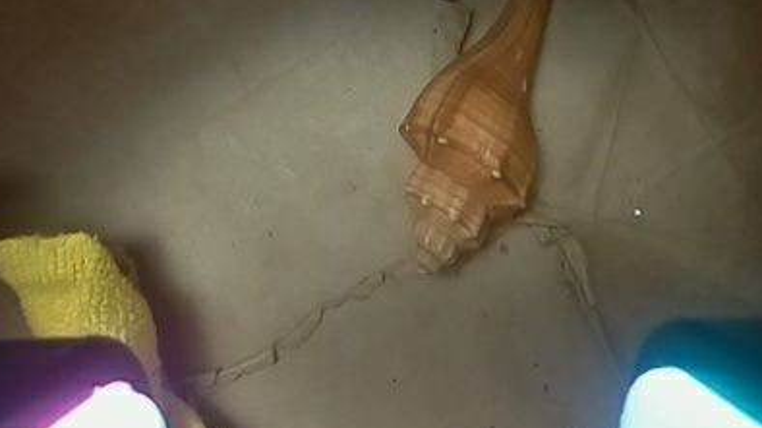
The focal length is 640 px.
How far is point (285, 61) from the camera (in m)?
0.169
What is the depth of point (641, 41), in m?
0.166
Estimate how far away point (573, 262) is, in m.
0.166
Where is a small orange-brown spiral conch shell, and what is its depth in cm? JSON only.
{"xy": [472, 128], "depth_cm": 14.4}
